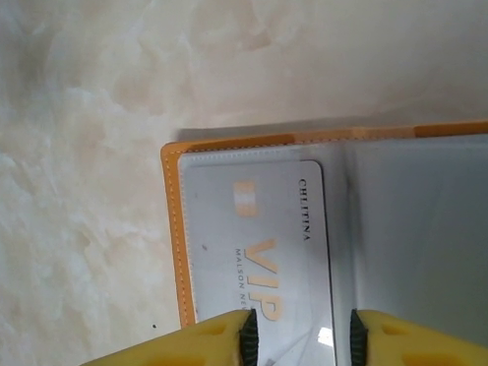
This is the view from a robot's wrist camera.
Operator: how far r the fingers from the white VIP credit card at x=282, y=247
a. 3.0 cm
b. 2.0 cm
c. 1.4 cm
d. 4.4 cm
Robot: a.
